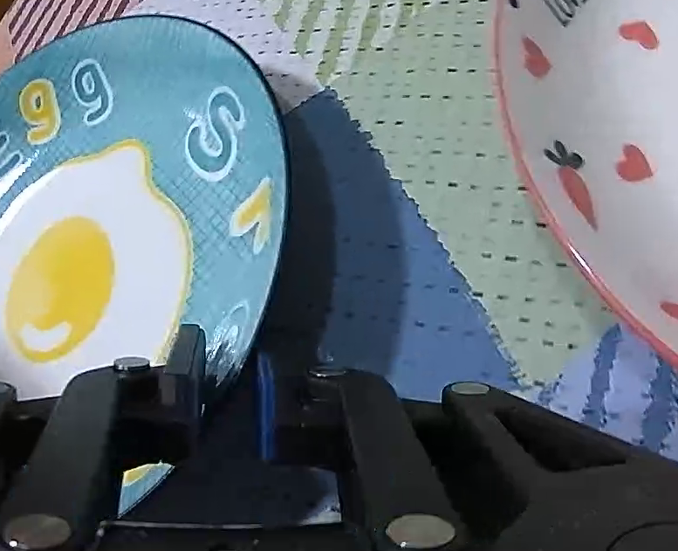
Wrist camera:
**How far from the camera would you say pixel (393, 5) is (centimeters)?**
about 21.5 cm

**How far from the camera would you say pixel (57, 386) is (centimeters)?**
about 19.2 cm

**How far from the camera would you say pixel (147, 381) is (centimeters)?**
about 10.0 cm

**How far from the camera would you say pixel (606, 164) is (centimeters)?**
about 14.7 cm

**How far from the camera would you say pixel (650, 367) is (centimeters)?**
about 14.0 cm

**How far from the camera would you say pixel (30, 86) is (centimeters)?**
about 23.7 cm

